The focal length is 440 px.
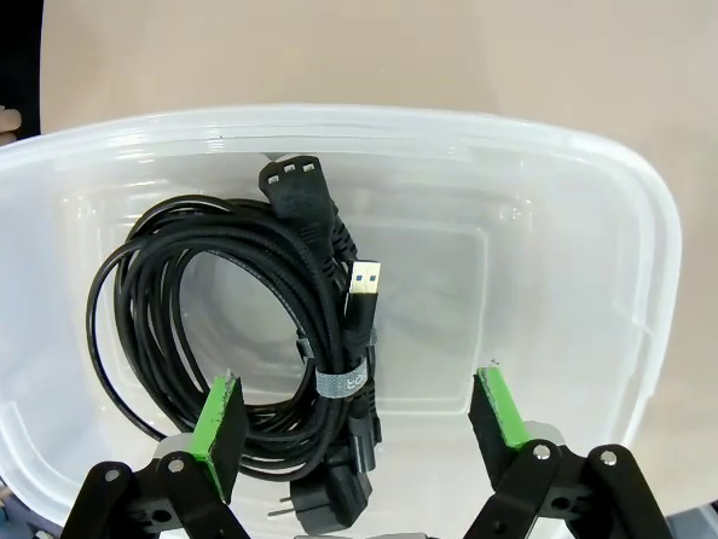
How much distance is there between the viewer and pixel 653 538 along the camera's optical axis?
0.063m

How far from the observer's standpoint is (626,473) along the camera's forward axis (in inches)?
3.25

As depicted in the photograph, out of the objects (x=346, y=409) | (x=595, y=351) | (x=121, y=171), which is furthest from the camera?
(x=595, y=351)

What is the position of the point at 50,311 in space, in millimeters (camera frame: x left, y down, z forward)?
(203, 27, 238)

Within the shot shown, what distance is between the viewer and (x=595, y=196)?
0.757 feet

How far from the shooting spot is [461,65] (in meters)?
0.218

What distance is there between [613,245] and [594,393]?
0.338 ft

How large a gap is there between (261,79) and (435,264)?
0.471 feet

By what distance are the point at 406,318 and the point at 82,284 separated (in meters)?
0.214

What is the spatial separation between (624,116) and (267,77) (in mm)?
209

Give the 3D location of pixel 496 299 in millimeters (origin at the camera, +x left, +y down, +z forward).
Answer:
(-80, 17, 247)

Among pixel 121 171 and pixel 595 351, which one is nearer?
pixel 121 171

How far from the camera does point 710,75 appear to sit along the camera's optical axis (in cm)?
20.1

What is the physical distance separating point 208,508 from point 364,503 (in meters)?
0.141

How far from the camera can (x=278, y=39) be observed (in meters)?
0.221

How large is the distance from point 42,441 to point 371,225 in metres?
0.249

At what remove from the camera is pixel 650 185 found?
0.117 m

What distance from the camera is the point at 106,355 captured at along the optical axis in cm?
26.8

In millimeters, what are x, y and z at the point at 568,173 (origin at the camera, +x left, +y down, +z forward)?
(-120, -56, 229)

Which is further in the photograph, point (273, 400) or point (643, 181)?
point (273, 400)

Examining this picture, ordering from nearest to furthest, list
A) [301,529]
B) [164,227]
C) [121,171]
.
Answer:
1. [164,227]
2. [121,171]
3. [301,529]

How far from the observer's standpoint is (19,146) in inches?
5.38

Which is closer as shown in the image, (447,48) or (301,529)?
(447,48)
